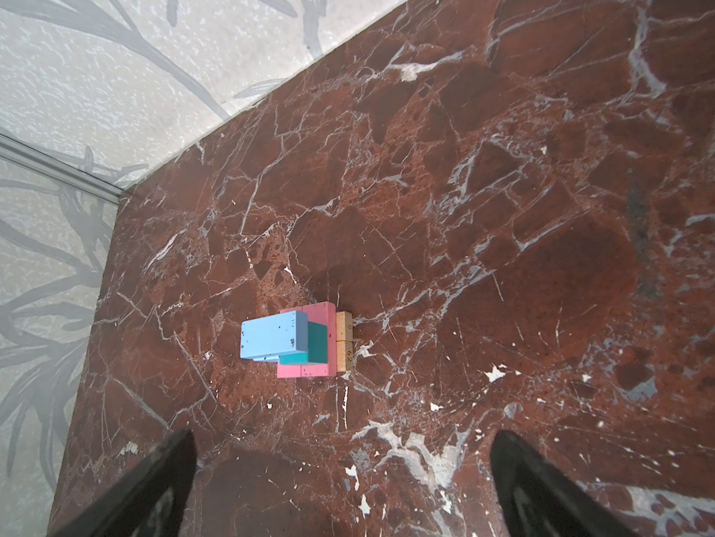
depth reading for the light blue block at (x=274, y=339) (cm): 23.3
distance between the spot at (x=29, y=414) and the light blue block at (x=274, y=339) (cm): 65.0
Euclidean the spot at (x=178, y=369)–the spot at (x=278, y=113) (cm): 36.3
camera depth of the spot at (x=658, y=137) (cm): 21.6
the spot at (x=178, y=369) distance to camera (cm): 39.9
farther object (the spot at (x=104, y=240) | the spot at (x=278, y=113)): spot at (x=104, y=240)
